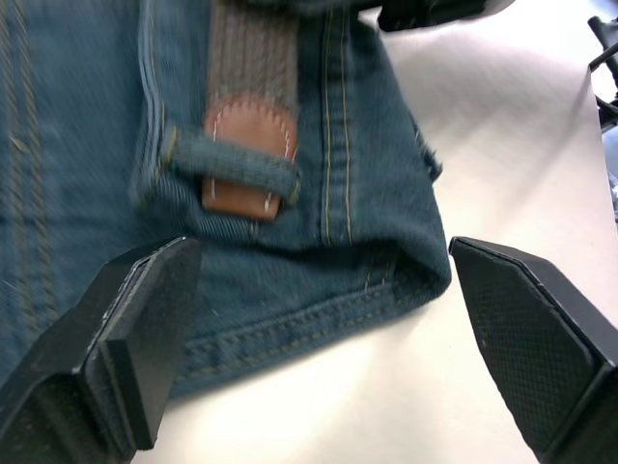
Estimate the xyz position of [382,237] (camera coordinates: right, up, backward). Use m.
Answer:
(0.025, -0.002, -0.127)

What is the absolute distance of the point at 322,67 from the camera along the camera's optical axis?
153 mm

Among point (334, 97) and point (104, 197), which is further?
point (334, 97)

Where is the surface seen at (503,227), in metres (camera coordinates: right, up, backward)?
(0.096, 0.002, -0.187)

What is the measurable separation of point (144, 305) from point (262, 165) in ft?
0.19

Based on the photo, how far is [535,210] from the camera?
0.20 meters

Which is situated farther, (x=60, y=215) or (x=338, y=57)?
(x=338, y=57)

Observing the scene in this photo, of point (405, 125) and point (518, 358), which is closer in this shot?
point (518, 358)

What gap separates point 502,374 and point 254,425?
0.229ft

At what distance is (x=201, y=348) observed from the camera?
0.10 meters

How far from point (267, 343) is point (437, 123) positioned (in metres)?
0.15

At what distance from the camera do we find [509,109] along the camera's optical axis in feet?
0.79

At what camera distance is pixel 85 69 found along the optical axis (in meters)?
0.12

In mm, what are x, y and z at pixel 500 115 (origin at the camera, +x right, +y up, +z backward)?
(118, 71, -232)

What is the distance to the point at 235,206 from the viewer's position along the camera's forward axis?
11.0 cm

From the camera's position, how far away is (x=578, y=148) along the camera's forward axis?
250 mm

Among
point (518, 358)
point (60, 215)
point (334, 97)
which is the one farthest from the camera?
point (334, 97)

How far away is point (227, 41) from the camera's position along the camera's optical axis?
125 millimetres

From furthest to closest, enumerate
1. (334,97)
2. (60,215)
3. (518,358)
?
(334,97)
(60,215)
(518,358)

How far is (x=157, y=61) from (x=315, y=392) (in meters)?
0.11

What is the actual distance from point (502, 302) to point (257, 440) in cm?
7.7

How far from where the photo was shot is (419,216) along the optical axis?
0.446ft

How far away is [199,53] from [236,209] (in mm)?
57
